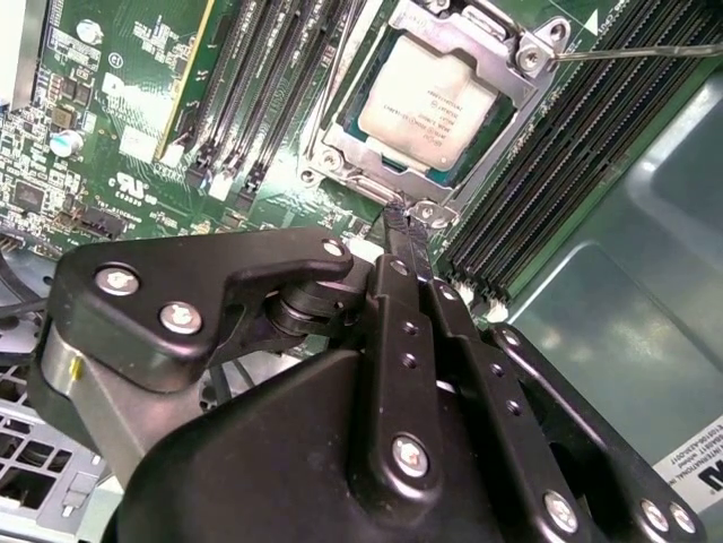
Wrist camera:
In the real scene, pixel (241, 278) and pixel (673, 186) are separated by 0.170 m, point to point.
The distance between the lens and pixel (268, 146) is 0.181 m.
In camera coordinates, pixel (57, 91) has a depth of 0.169 m.
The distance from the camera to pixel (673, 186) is 0.171 m.
